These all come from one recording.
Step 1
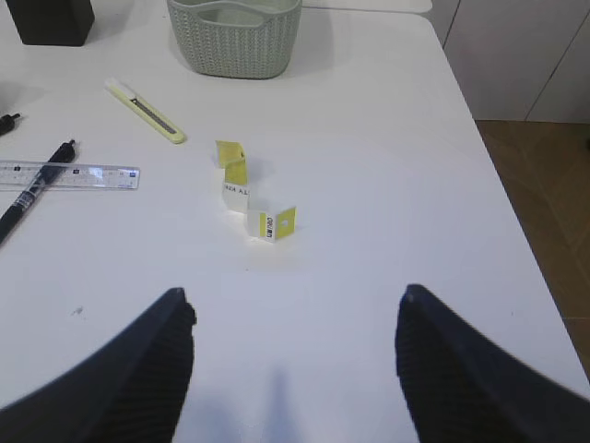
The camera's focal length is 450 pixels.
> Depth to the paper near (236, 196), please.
around 0.408 metres
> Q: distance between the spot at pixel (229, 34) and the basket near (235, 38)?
around 0.008 metres
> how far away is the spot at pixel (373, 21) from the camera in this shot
around 0.667 metres
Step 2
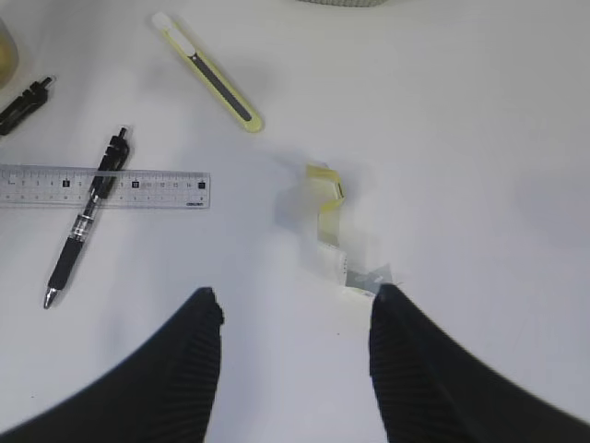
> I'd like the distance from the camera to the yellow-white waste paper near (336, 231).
around 0.357 metres
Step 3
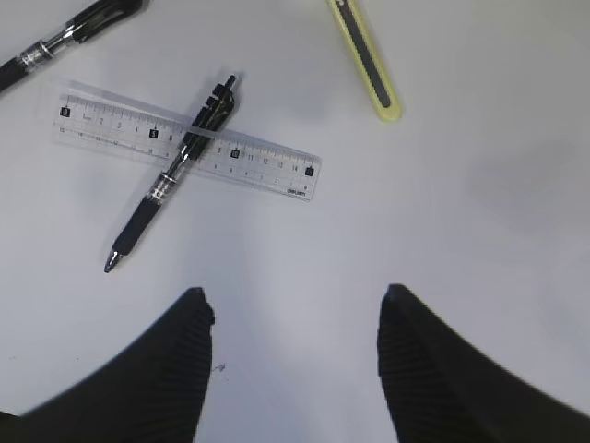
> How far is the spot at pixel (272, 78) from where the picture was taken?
around 0.290 metres
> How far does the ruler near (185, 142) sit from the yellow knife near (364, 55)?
around 0.124 metres
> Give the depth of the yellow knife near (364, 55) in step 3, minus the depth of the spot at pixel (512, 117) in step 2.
-0.088 metres
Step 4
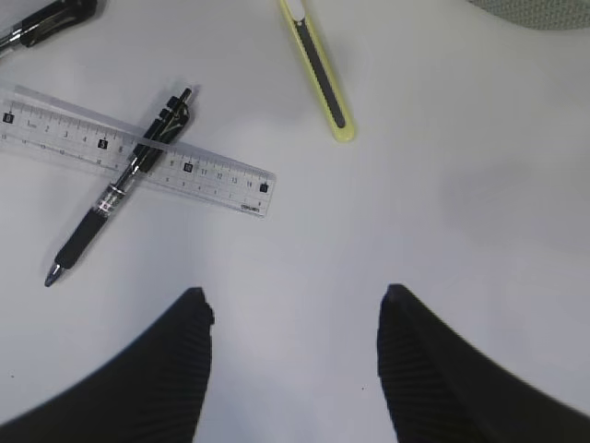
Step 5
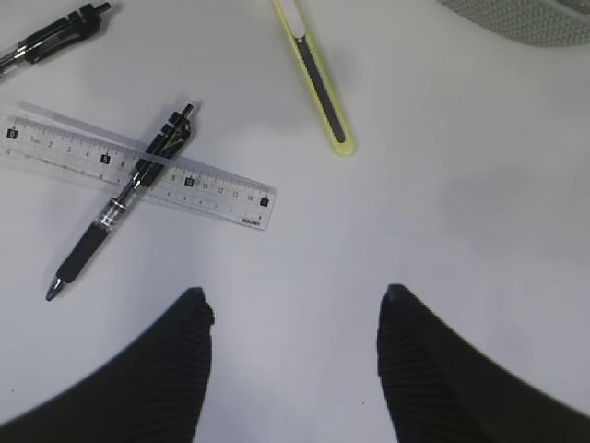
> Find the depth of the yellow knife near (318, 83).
around 0.293 metres
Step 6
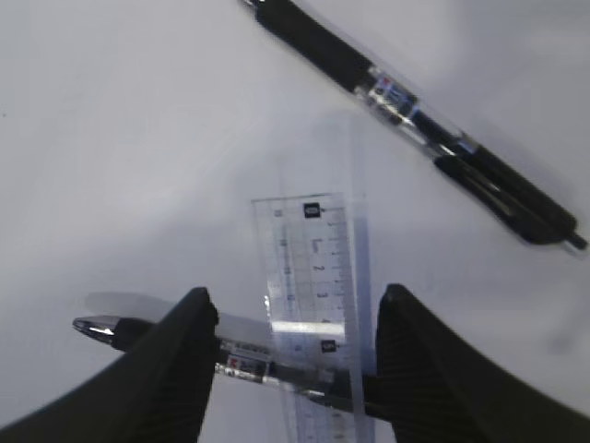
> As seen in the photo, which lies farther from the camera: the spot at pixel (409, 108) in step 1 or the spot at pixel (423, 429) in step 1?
the spot at pixel (409, 108) in step 1
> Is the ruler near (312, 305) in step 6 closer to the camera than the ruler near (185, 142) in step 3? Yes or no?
yes
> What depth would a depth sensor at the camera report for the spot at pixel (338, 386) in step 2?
around 0.336 metres
